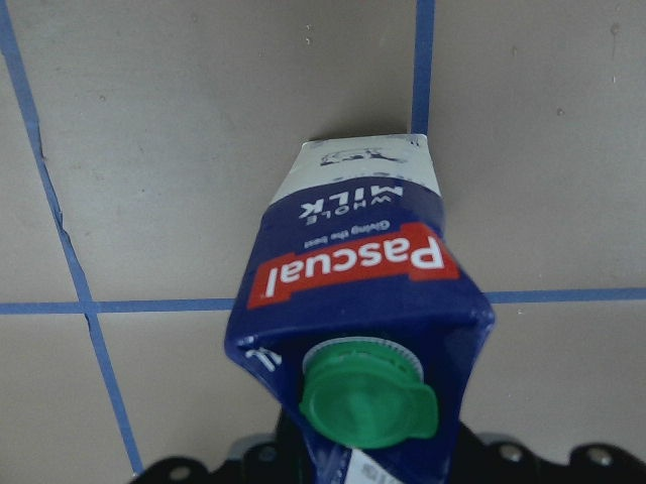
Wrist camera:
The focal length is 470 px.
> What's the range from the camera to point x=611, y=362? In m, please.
0.358
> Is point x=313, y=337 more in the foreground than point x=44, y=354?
Yes
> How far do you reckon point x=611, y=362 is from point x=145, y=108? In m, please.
0.378
